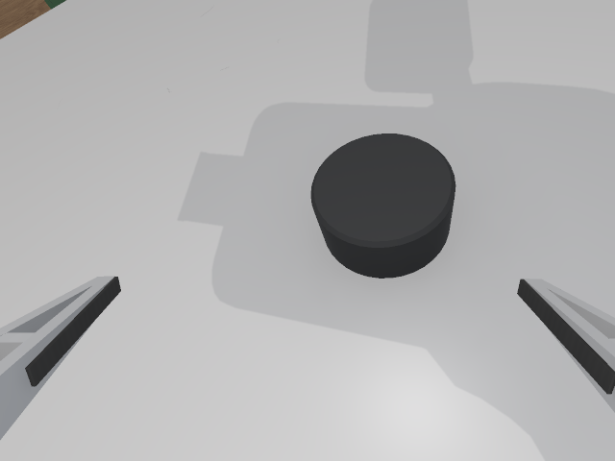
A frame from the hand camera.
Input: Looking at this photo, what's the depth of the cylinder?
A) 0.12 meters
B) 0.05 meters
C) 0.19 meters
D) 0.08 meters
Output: A
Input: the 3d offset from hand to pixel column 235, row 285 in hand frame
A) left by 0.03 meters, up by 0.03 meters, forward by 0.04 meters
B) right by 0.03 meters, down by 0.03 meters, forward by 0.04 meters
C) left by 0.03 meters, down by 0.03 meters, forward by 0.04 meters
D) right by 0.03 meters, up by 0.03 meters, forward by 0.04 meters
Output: C
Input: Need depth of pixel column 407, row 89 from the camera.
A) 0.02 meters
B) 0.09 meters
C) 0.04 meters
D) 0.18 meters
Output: D
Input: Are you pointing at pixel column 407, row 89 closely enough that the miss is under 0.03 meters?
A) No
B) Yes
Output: A
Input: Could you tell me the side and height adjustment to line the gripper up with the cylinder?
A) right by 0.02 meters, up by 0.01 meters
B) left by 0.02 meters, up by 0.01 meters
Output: A
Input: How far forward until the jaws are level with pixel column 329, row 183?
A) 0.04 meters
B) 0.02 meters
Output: A
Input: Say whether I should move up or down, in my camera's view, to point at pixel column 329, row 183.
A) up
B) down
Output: A
